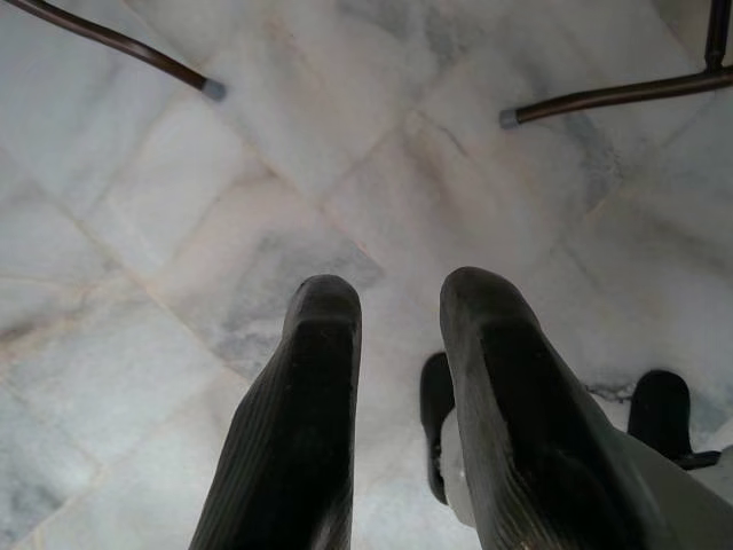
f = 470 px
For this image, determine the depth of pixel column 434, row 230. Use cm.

Around 65.3 cm

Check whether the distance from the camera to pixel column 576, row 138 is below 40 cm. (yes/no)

No

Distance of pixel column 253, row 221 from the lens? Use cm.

Around 66.4 cm

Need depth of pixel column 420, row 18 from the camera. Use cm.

Around 67.8 cm

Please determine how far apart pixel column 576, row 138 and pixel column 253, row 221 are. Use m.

Around 0.472 m

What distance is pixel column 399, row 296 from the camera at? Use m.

Around 0.648 m

